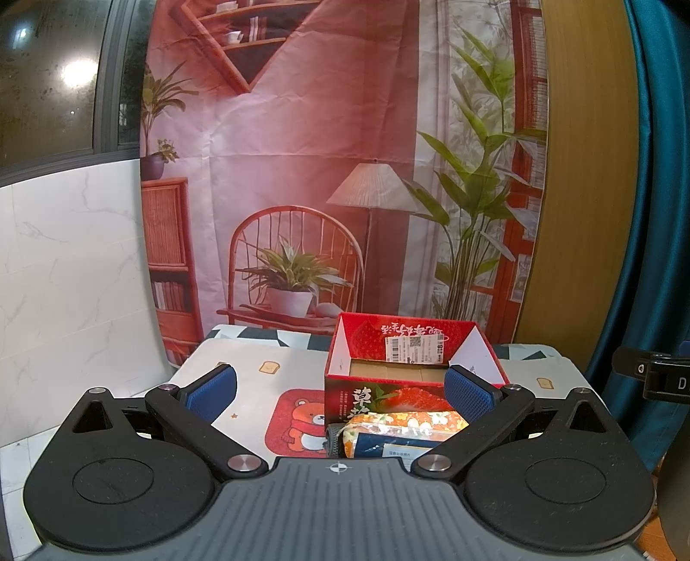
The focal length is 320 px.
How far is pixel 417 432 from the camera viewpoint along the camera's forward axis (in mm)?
415

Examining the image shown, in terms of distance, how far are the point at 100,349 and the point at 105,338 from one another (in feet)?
0.186

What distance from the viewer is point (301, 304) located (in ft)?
3.191

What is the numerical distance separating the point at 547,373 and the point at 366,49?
0.961 m

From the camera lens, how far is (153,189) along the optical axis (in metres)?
0.895

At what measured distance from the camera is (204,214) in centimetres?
90.8

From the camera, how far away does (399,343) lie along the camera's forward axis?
2.257 feet

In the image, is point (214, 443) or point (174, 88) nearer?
point (214, 443)

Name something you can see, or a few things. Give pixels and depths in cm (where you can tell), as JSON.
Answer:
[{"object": "white shipping label", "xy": [416, 349], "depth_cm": 68.8}, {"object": "table", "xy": [241, 379]}, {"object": "red strawberry-print cardboard box", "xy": [409, 371], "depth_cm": 68.9}]

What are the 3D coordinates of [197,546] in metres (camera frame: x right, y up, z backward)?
(-0.022, -0.041, -0.035)

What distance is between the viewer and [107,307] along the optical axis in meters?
1.053

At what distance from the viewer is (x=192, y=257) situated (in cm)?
96.9

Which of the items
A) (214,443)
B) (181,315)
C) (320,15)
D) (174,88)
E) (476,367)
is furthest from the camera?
(181,315)

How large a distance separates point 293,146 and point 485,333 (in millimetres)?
793

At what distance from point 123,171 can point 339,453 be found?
1.206 m

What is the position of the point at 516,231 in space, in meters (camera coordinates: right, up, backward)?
(0.508, 0.170, -0.804)

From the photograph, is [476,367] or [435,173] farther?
[435,173]

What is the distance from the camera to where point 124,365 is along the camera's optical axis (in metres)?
1.154
